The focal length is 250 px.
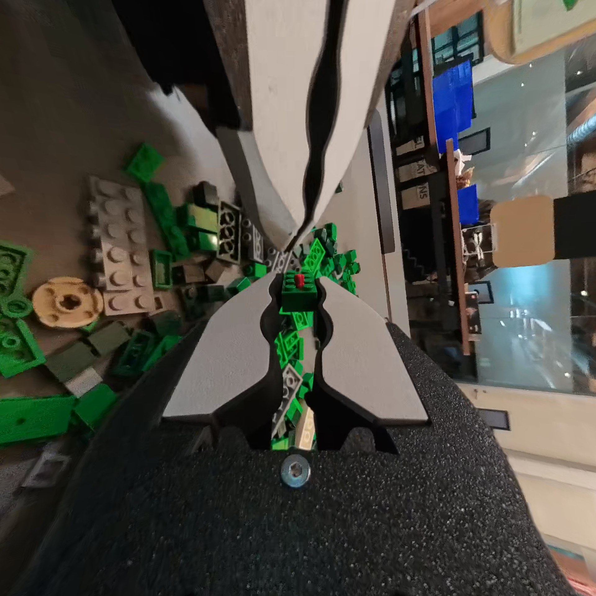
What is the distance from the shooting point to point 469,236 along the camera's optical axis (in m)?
1.43

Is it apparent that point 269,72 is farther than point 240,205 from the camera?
No

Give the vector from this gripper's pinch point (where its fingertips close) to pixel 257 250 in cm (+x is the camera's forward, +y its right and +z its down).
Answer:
(0.6, -2.4, -1.9)

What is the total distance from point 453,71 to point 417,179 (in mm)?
574

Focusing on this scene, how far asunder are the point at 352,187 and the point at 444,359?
13.542 feet

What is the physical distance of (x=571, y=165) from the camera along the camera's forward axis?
2735 millimetres

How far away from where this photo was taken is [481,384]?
340.4 cm

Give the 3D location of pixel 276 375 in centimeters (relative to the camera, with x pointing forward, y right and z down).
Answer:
(7.4, -0.6, 2.3)

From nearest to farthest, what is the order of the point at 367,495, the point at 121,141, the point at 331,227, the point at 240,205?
the point at 367,495, the point at 121,141, the point at 240,205, the point at 331,227

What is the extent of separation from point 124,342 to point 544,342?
427.7cm

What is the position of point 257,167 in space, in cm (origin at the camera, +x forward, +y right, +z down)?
(7.4, -1.2, -3.9)

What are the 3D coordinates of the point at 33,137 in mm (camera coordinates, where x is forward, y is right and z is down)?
(75, -79, -48)

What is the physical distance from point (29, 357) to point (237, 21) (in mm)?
96

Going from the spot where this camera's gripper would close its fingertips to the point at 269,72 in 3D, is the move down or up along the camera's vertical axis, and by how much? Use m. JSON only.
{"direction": "up", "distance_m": 0.046}

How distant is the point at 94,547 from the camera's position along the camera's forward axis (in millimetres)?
40

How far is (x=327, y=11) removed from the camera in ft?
0.21

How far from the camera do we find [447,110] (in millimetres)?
1344

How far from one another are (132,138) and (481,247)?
175.7 cm

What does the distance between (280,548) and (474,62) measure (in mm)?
4300

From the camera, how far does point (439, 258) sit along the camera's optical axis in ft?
4.78

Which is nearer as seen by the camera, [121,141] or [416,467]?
[416,467]

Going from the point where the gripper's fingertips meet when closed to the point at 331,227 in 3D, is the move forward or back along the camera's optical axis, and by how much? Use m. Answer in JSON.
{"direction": "forward", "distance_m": 0.093}

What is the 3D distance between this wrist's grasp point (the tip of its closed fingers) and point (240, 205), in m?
0.06

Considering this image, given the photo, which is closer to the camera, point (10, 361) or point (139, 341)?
point (10, 361)

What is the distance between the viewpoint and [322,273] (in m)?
0.21

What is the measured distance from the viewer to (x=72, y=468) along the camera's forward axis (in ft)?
0.25

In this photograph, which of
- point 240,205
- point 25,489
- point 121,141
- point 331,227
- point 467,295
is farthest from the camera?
point 467,295
